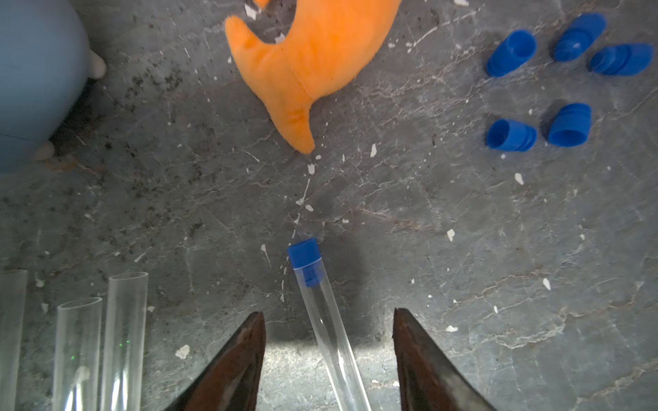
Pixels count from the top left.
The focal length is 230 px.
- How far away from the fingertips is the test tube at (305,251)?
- roughly 3.3 centimeters
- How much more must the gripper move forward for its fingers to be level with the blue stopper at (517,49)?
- roughly 7.9 centimeters
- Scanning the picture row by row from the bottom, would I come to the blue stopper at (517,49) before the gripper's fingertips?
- no
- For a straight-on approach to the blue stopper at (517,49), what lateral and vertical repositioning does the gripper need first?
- 10.0 centimeters to the right, 9.8 centimeters up
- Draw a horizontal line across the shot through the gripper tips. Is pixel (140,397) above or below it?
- below
